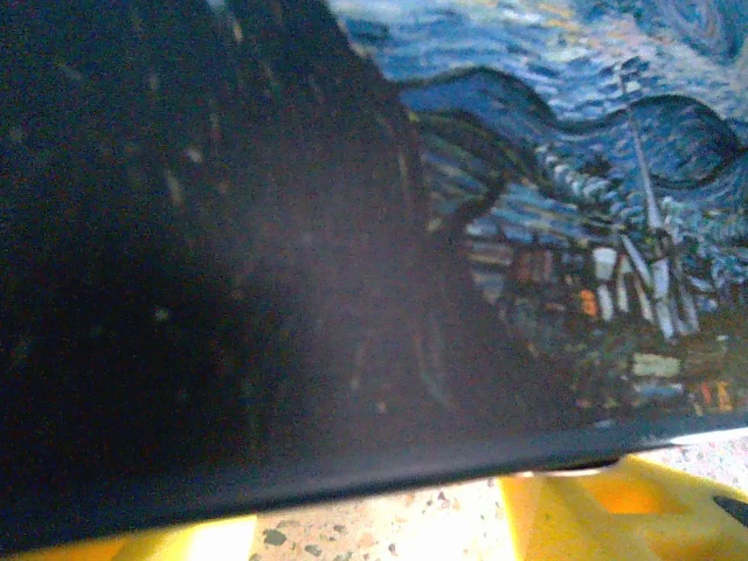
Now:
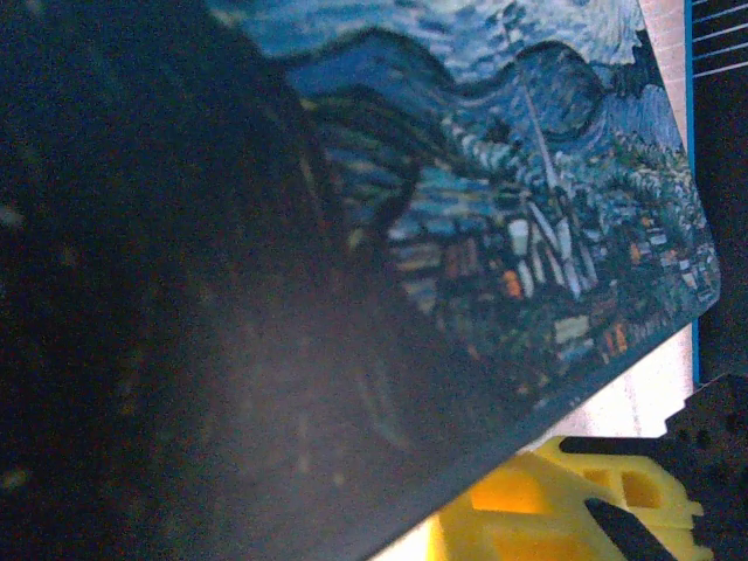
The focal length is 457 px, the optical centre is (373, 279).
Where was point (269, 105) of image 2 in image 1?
moved
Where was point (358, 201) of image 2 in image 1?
moved
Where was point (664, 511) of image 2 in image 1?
out of view
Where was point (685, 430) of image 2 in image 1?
out of view
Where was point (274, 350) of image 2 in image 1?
moved
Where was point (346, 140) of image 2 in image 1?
moved
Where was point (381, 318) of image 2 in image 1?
moved
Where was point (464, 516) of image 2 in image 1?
moved
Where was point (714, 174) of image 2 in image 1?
out of view
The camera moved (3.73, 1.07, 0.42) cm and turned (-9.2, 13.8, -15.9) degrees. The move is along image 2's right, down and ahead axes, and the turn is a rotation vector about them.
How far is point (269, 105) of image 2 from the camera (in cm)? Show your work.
In image 1: it moved, so can't triangulate
Depth by eye ~ 4.6 cm
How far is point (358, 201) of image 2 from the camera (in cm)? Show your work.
In image 1: it moved, so can't triangulate
Depth by eye ~ 5.0 cm
